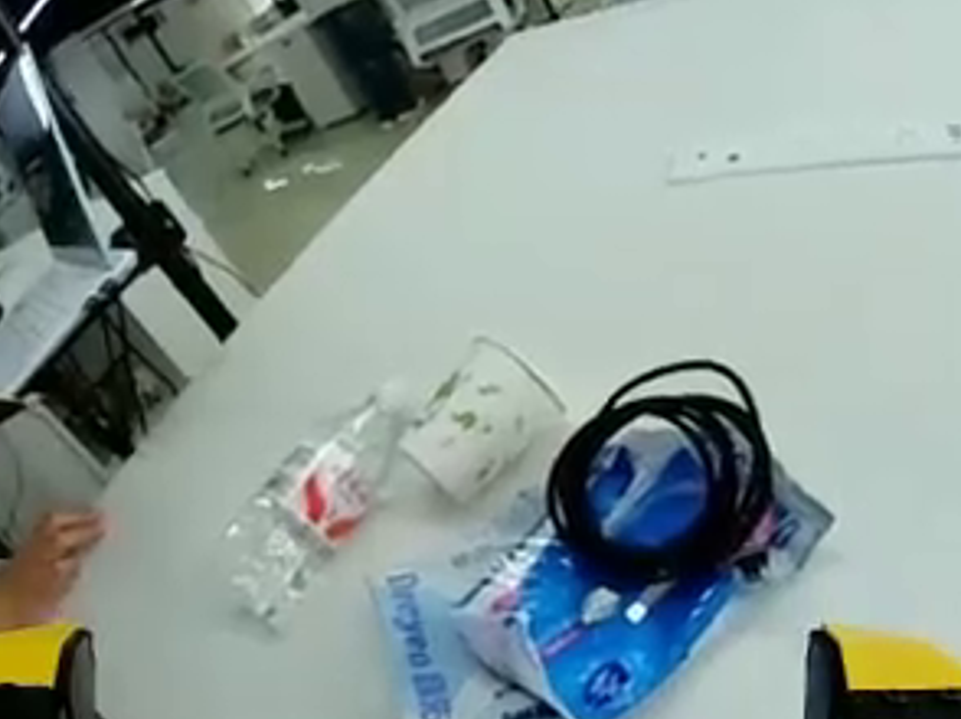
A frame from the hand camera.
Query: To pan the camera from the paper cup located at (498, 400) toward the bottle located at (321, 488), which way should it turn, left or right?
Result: left
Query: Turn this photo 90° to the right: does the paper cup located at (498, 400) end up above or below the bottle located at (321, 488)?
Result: below
